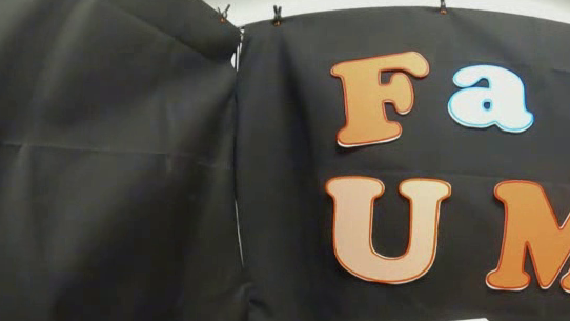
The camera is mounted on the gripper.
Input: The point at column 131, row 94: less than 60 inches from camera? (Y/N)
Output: Y
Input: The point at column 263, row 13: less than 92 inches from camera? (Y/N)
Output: Y
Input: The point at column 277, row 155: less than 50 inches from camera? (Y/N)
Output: Y
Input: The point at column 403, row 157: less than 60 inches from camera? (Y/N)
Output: Y
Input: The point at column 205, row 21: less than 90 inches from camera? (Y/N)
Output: Y
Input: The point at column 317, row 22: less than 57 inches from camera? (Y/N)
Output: Y
